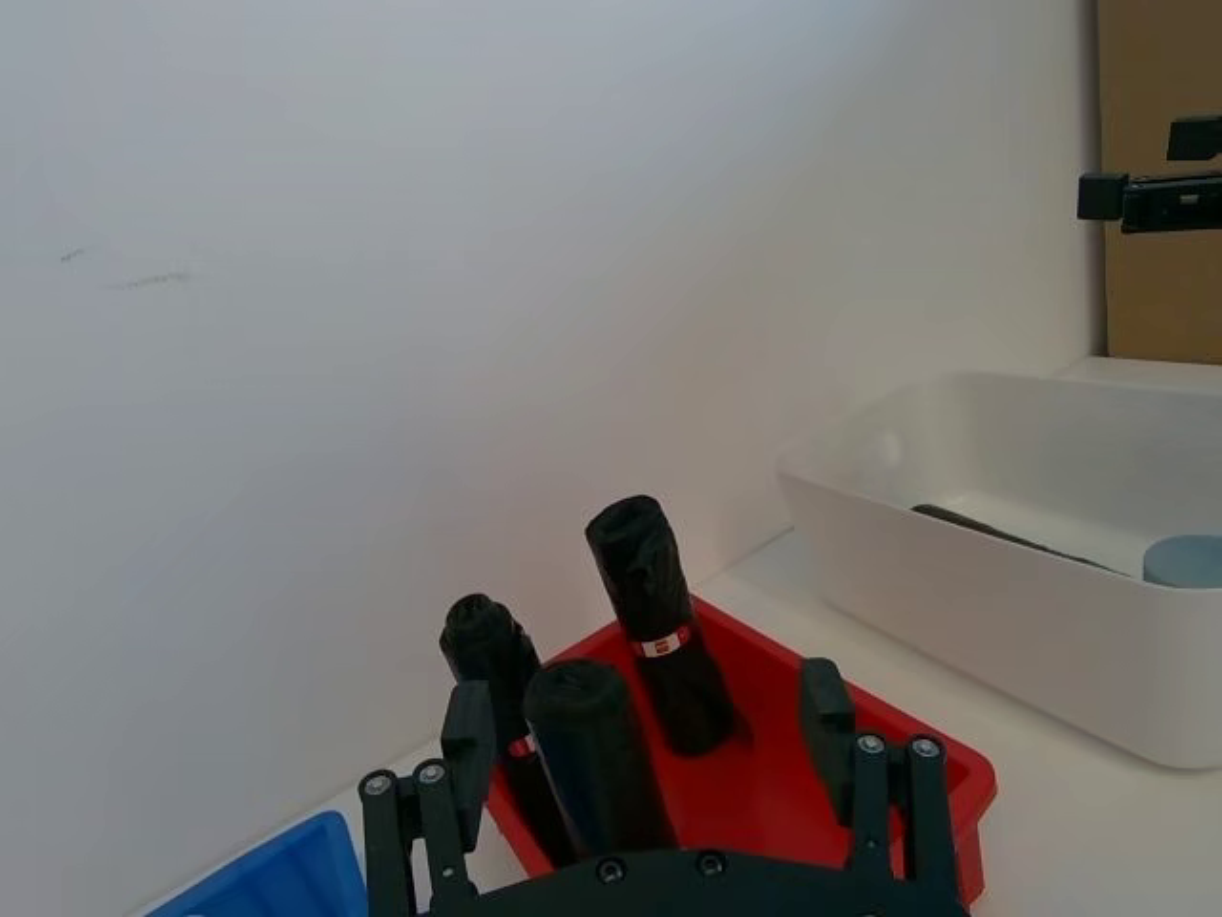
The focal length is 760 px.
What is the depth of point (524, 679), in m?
0.37
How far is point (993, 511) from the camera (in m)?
0.60
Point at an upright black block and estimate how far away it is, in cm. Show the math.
Position in the image: (594, 755)
Edges: (548, 774), (644, 744)
Apparent size = √((644 − 548)² + (774 − 744)²) = 101 px
Actual size ≈ 3.8 cm
Depth = focal length × actual size ÷ apparent size = 760 × 3.8 ÷ 101 = 28.6 cm
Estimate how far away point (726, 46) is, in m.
0.56
